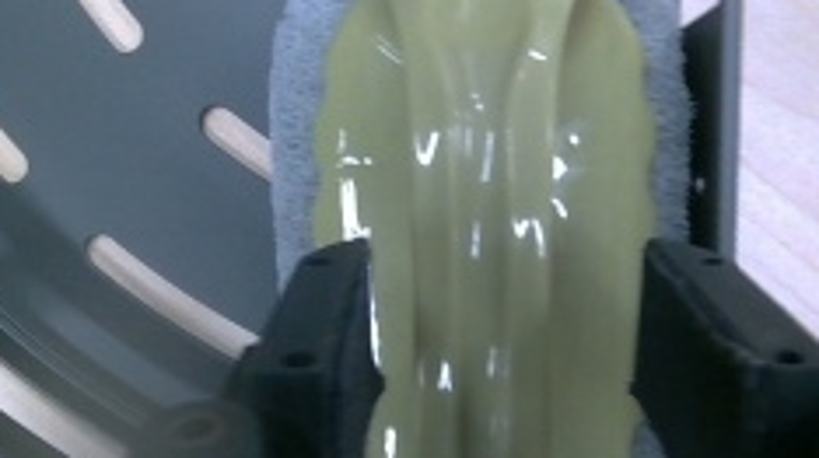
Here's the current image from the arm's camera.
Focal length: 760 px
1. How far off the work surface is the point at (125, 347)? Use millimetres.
0 millimeters
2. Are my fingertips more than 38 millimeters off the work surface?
yes
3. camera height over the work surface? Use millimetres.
170 millimeters
